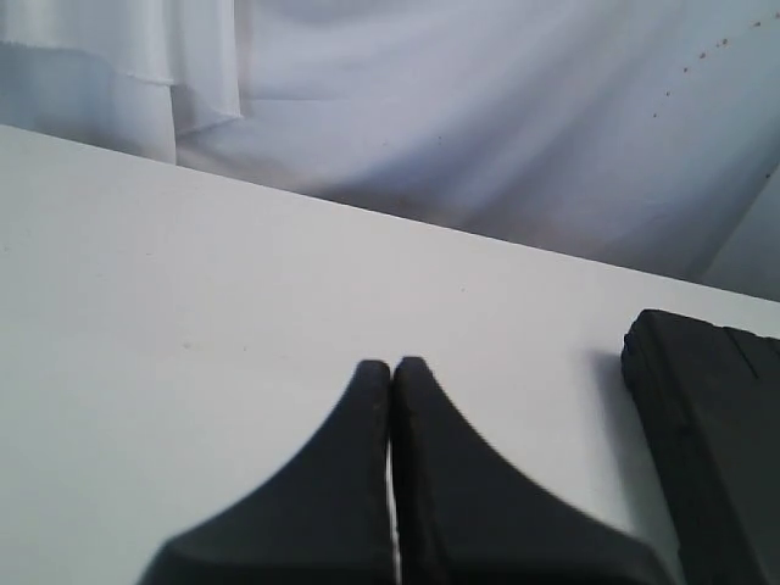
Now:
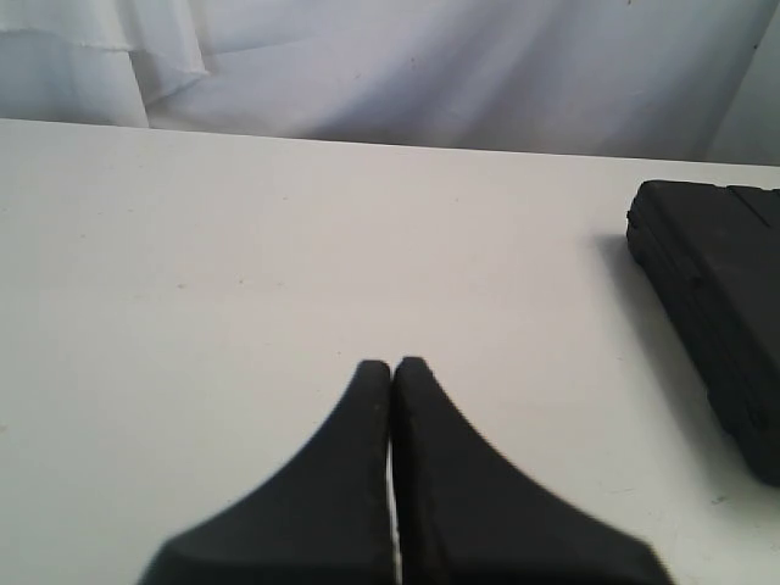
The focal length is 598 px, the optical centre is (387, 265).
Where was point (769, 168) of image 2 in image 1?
[765, 303]
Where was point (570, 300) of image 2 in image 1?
[559, 419]
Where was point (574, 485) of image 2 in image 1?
out of view
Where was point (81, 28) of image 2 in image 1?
[128, 59]
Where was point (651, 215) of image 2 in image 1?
[647, 346]
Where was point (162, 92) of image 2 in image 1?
[195, 126]
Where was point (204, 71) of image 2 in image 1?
[238, 114]
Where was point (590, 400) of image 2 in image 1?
hidden
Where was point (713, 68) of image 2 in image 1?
[724, 192]
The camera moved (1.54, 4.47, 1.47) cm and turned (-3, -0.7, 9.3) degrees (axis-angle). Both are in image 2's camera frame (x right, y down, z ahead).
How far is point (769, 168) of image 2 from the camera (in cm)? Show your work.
In image 1: (765, 303)
Lens distortion: small
Without the rotation = (765, 303) rotated by (3, 0.7, -9.3) degrees = (774, 209)
Parallax in y = 209 - 168 = 41 px
Pixels from centre = 209 - 265 = -56 px
Depth = (focal length × move down - pixels from centre × move ahead) / parallax = (598 × 4.47 - (-56) × 1.47) / 41 = (2673.06 - (-82.32)) / 41 = 2755.38 / 41 = 67.2 cm
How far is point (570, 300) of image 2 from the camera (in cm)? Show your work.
In image 1: (559, 419)
Lens distortion: small
Without the rotation = (559, 419) rotated by (3, 0.7, -9.3) degrees = (585, 357)
Parallax in y = 357 - 300 = 57 px
Pixels from centre = 357 - 265 = 92 px
Depth = (focal length × move down - pixels from centre × move ahead) / parallax = (598 × 4.47 - 92 × 1.47) / 57 = (2673.06 - 135.24) / 57 = 2537.82 / 57 = 44.5 cm
